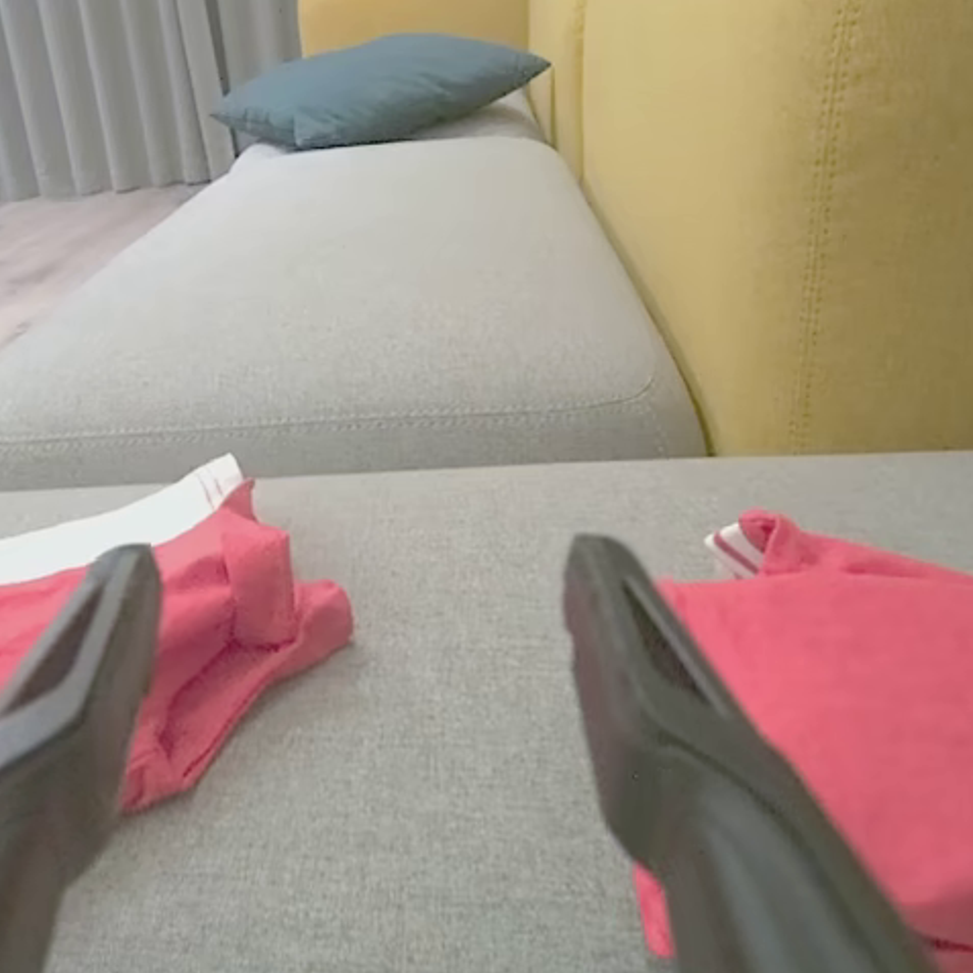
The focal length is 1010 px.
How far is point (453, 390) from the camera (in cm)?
65.9
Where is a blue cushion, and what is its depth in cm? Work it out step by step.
Pixel: (341, 98)
Edge pixels: (234, 130), (524, 51)
Size in pixels = sqrt((524 - 234)**2 + (130 - 51)**2) = 301 px
Real size ~ 53.2 cm
Depth = focal length * real size / size in pixels = 1010 * 53.2 / 301 = 178.5 cm
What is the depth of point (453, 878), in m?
0.246
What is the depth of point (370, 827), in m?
0.262
